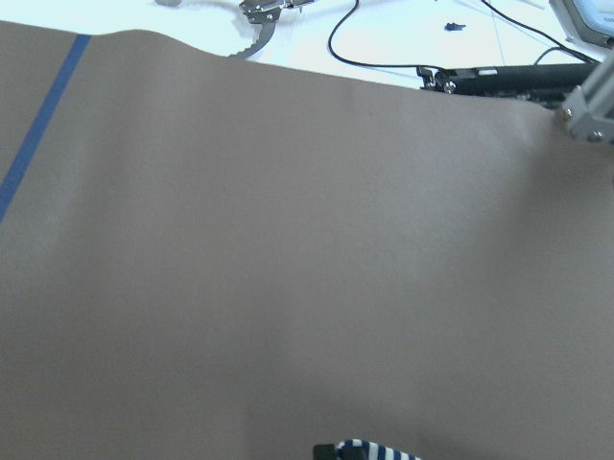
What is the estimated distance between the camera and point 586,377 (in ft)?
0.819

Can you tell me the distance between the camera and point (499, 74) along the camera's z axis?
44.2 cm

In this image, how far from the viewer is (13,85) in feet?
0.972

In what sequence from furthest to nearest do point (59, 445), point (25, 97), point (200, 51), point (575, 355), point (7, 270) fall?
point (200, 51) → point (25, 97) → point (575, 355) → point (7, 270) → point (59, 445)

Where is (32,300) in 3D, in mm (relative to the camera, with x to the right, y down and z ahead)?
(-142, 35, 229)

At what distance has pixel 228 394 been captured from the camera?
220 mm

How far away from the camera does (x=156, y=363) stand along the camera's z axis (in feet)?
0.730

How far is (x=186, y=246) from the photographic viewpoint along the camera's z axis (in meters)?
0.256

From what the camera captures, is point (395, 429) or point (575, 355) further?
point (575, 355)

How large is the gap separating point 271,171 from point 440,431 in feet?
0.590

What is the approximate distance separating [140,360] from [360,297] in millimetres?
121

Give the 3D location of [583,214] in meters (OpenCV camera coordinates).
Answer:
(0.191, -0.013, 0.308)

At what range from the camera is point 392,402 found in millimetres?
228

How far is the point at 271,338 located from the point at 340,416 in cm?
5.2

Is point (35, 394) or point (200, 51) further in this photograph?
point (200, 51)

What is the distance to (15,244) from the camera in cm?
24.2

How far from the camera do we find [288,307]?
24.6cm

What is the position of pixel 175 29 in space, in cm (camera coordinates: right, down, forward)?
(-14.8, -22.7, 49.7)

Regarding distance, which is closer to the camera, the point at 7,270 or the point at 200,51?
the point at 7,270

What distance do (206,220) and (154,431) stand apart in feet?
0.381

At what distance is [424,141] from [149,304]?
21.6cm

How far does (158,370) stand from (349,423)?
9.8 centimetres

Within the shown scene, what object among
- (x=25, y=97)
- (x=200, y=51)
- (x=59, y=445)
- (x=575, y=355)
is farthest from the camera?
(x=200, y=51)
